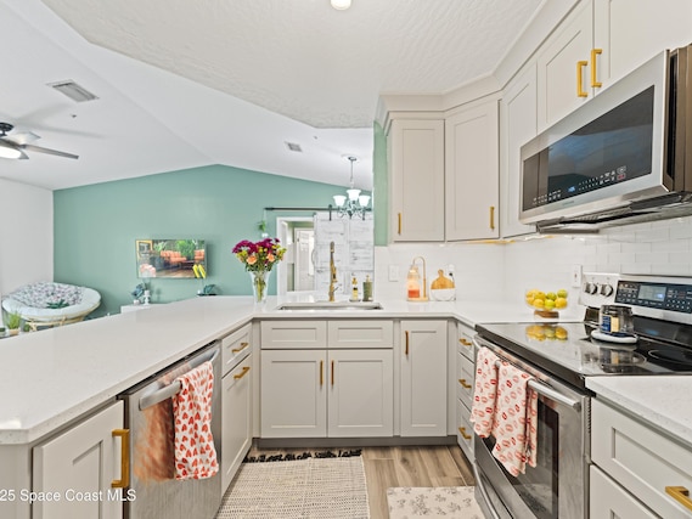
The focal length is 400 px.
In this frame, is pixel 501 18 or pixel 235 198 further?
pixel 235 198

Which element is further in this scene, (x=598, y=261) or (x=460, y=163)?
(x=460, y=163)

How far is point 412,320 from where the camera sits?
2434 mm

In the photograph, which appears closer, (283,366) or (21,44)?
(283,366)

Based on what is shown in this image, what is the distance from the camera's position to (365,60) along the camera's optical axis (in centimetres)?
228

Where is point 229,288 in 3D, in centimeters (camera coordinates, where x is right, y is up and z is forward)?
(-208, -52, 721)

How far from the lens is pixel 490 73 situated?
2370mm

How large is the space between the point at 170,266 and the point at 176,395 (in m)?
6.42

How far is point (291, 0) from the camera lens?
70.0 inches

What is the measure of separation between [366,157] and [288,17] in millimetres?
3304

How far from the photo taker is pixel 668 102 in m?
1.01

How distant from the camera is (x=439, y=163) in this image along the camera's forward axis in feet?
8.84

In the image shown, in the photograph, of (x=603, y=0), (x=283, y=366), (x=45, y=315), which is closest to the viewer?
(x=603, y=0)

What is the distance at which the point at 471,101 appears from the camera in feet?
8.39

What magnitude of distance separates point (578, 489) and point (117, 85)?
459 centimetres

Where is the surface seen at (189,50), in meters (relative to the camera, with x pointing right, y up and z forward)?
(-0.89, 1.19, 2.30)

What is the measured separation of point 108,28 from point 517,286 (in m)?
2.91

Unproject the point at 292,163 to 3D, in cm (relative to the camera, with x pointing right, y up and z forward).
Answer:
(-81, 147, 612)

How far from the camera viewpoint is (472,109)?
2.56 metres

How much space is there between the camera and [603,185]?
125 cm

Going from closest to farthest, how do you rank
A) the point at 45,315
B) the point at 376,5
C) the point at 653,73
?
the point at 653,73
the point at 376,5
the point at 45,315

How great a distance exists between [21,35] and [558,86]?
3761 millimetres

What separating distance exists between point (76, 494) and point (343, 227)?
5679 millimetres
